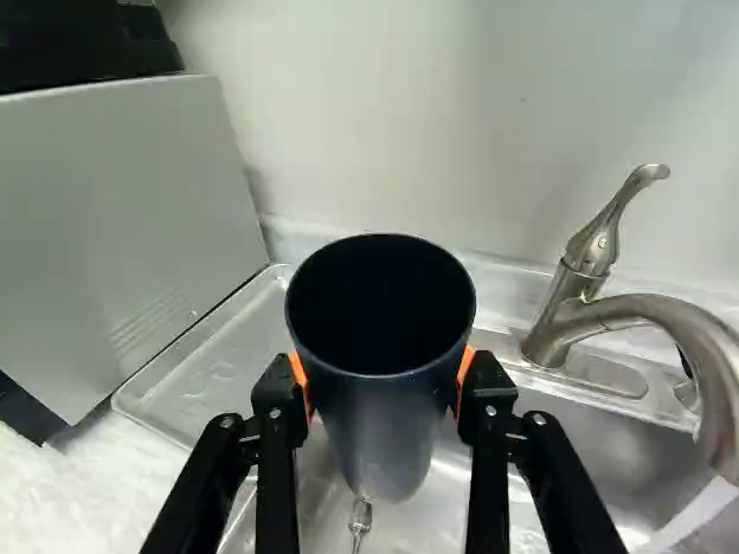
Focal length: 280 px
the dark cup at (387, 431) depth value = 11.9 centimetres
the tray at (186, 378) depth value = 38.0 centimetres
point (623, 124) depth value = 30.7 centimetres
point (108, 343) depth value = 32.2 centimetres
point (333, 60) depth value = 38.6 centimetres
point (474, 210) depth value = 42.0 centimetres
